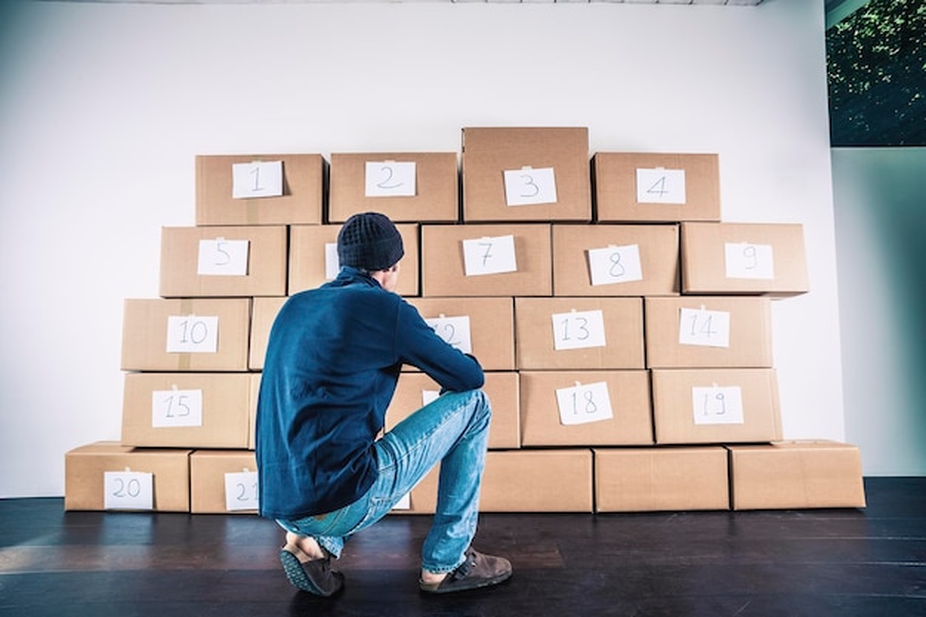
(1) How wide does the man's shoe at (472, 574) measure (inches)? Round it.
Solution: 5 inches.
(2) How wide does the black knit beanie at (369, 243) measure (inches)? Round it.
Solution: 8 inches.
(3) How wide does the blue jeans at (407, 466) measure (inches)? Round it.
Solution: 16 inches.
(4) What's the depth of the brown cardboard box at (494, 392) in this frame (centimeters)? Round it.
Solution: 259 centimeters.
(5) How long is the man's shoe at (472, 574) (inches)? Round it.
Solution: 11 inches.
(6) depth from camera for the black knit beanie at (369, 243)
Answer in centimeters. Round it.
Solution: 181 centimeters.
